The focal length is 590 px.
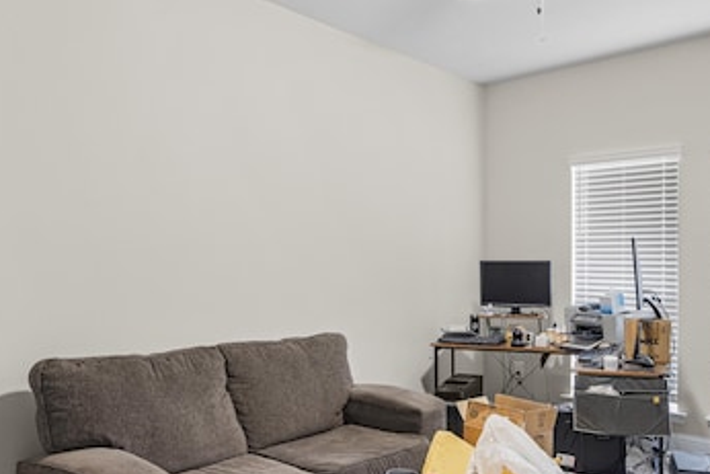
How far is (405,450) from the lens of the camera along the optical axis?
9.35 feet

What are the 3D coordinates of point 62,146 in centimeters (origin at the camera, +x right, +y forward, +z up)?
(-126, 287, 39)

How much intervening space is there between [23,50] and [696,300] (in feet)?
13.0

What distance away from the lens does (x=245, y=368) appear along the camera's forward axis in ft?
10.0

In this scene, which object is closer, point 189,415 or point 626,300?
point 189,415

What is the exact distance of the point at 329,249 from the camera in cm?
386

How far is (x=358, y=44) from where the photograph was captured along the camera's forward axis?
4.07 meters

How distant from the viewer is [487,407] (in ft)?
10.5

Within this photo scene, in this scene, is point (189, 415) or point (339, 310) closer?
point (189, 415)

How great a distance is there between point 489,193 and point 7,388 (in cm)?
356

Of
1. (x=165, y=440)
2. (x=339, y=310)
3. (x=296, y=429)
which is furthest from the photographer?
(x=339, y=310)

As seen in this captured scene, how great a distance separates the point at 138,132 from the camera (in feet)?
10.2

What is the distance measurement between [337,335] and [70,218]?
1508 mm

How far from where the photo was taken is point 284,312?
11.8 feet

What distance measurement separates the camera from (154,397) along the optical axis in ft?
8.69

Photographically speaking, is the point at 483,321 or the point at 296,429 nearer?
the point at 296,429

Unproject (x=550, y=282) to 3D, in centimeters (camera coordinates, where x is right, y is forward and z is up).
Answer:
(149, 429, -34)

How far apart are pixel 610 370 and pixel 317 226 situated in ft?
6.46

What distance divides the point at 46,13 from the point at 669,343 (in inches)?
139

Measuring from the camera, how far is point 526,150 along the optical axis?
4.67 meters

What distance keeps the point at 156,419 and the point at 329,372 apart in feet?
3.32

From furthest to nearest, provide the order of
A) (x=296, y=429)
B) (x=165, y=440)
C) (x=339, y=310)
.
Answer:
(x=339, y=310) → (x=296, y=429) → (x=165, y=440)

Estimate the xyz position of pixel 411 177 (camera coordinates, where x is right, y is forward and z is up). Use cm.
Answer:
(44, 439, 43)
